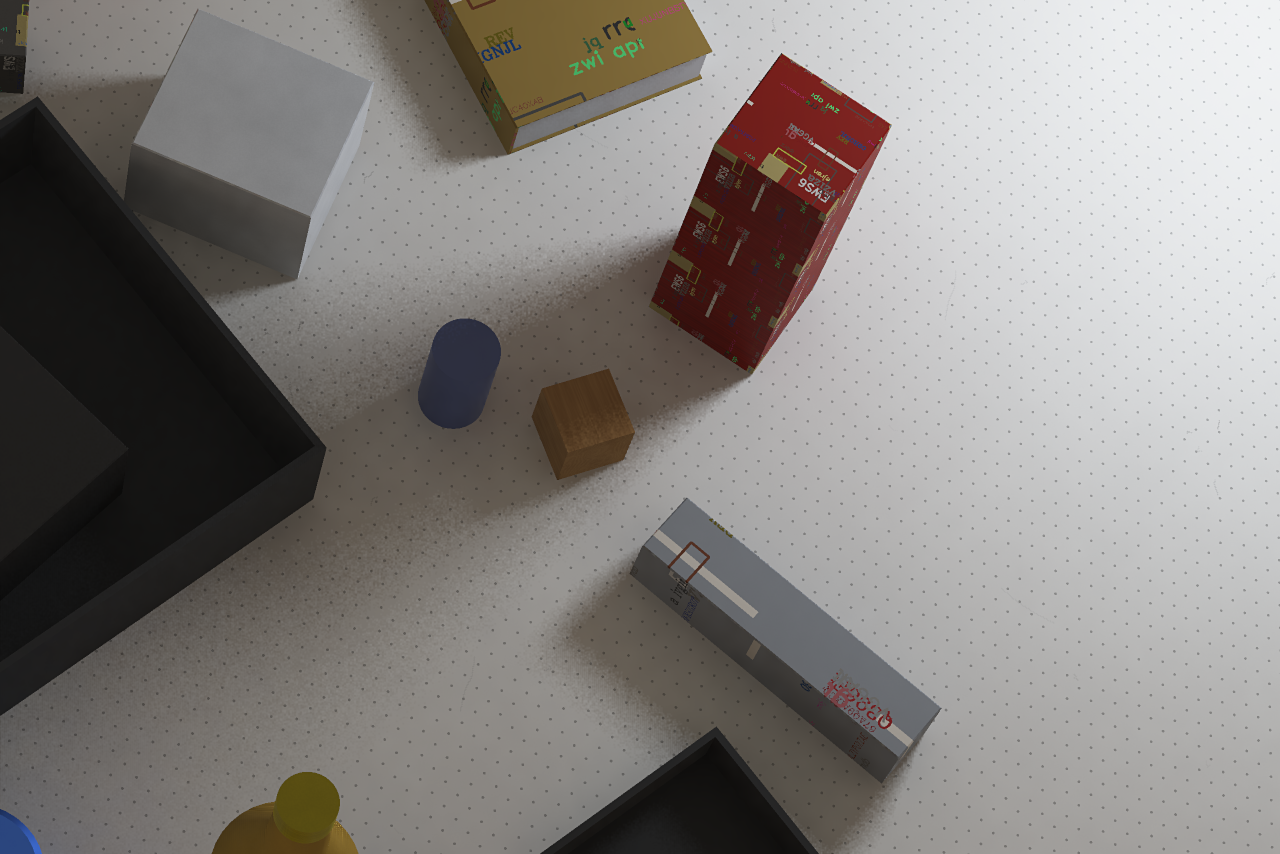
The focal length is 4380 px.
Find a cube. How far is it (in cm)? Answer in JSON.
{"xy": [583, 424], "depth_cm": 244.6}
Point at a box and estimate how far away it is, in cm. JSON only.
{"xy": [247, 143], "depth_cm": 243.3}
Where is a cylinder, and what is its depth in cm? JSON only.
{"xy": [459, 373], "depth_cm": 241.7}
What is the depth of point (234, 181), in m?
2.422
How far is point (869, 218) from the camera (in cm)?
257.2
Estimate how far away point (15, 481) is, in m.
2.347
